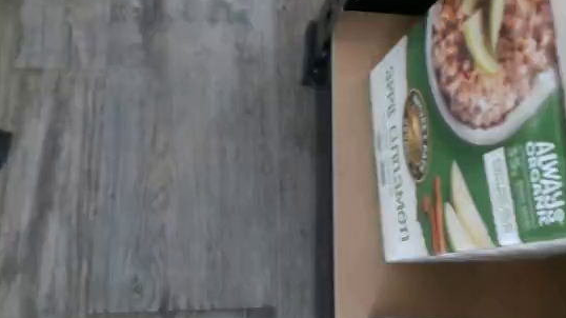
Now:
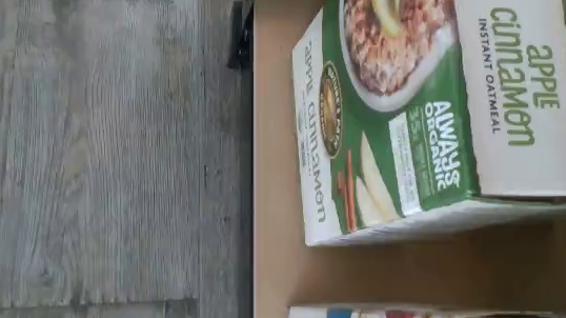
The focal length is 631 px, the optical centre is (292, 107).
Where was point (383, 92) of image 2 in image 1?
[477, 125]
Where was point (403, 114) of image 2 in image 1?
[500, 149]
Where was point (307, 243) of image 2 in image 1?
[387, 259]
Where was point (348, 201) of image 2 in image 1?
[436, 225]
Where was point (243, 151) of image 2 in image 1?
[317, 166]
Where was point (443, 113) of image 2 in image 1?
[546, 153]
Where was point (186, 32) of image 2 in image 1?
[262, 51]
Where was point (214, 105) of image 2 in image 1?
[289, 122]
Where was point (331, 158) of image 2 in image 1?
[417, 182]
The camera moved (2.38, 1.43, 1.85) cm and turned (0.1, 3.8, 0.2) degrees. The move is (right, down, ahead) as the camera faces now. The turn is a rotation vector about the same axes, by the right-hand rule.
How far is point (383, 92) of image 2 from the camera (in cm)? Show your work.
Match in image 1: (477, 125)
Lens distortion: small
Corrected for the turn = (477, 125) rotated by (-0.1, -3.8, -0.2) degrees = (432, 125)
Parallax in x = 432 - 383 = 49 px
Pixels from centre = 432 - 292 = 140 px
Depth = (focal length * move right - pixels from centre * move ahead) / parallax = (631 * 2.38 - 140 * 1.85) / 49 = (1501.78 - 259) / 49 = 1242.78 / 49 = 25.4 cm
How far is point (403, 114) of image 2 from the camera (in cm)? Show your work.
Match in image 1: (500, 149)
Lens distortion: small
Corrected for the turn = (500, 149) rotated by (-0.1, -3.8, -0.2) degrees = (455, 149)
Parallax in x = 455 - 403 = 52 px
Pixels from centre = 455 - 292 = 163 px
Depth = (focal length * move right - pixels from centre * move ahead) / parallax = (631 * 2.38 - 163 * 1.85) / 52 = (1501.78 - 301.55) / 52 = 1200.23 / 52 = 23.1 cm
